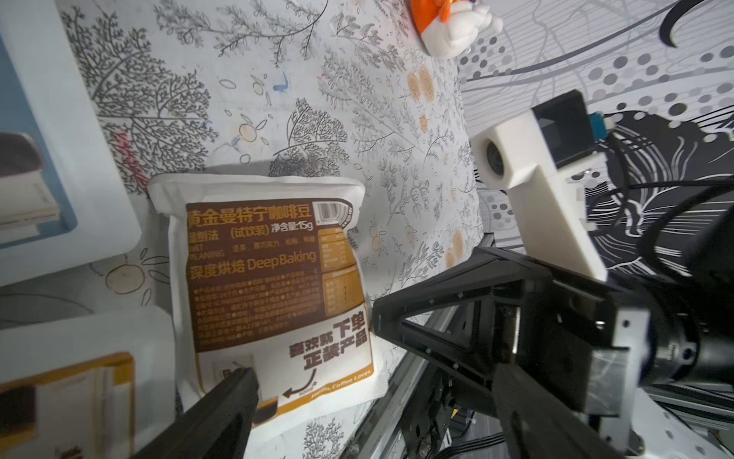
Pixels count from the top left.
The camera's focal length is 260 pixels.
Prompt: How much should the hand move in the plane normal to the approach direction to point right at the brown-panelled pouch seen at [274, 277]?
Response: left 4.2cm; up 2.1cm

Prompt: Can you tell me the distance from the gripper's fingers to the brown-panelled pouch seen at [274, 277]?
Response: about 5.5cm

